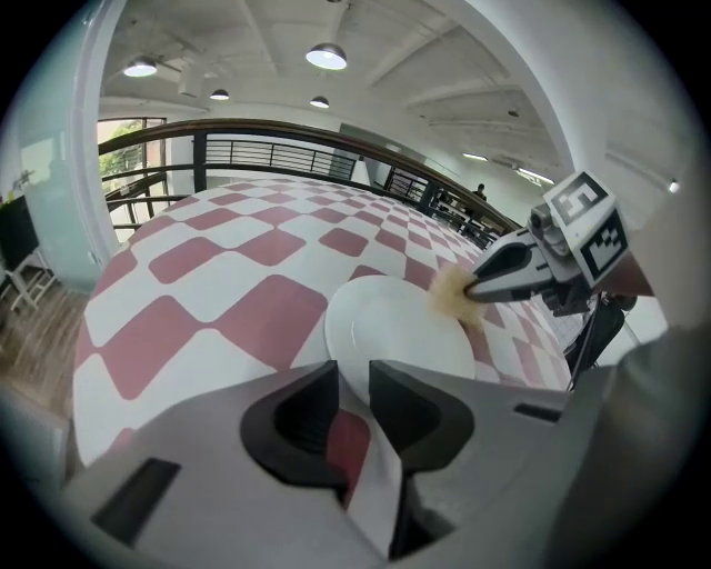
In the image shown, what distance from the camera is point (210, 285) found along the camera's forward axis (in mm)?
133

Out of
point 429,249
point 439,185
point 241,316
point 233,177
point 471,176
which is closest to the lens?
point 241,316

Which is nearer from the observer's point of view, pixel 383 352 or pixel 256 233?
pixel 383 352

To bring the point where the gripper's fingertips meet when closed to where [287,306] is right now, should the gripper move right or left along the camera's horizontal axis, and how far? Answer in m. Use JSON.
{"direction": "left", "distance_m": 0.068}

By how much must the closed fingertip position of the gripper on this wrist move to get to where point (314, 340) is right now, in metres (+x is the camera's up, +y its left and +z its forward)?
(0.005, 0.039, 0.017)

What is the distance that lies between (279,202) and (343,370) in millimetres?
357

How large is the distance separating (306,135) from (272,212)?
25.28 inches

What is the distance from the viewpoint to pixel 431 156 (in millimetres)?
5084

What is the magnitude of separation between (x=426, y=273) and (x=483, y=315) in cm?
11.7

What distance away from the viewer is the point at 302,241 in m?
0.234

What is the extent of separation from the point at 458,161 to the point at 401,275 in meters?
7.808

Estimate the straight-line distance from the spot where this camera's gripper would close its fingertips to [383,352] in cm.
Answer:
3.1

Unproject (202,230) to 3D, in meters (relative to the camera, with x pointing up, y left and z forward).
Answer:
(0.072, 0.218, 0.188)

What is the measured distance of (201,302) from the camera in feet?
0.382

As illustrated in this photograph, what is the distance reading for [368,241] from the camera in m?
0.296

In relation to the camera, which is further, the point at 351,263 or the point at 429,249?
the point at 429,249

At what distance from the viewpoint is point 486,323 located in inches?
8.30

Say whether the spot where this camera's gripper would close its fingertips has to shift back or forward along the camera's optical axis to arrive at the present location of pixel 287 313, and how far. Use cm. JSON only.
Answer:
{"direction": "forward", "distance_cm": 2.9}

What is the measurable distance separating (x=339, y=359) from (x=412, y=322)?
0.290 ft

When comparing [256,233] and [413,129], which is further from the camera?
[413,129]

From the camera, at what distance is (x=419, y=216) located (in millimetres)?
661

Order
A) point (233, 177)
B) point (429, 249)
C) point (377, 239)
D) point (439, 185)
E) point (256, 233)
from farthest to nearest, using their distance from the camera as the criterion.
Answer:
point (233, 177), point (439, 185), point (429, 249), point (377, 239), point (256, 233)

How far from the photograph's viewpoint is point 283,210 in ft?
0.992

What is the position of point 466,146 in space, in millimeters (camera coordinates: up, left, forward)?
(5198, -4336, 4704)

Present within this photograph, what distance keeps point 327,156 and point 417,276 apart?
646.3 cm

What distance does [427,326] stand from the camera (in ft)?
0.551

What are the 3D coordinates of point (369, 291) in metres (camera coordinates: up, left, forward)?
(-0.012, -0.017, 0.177)
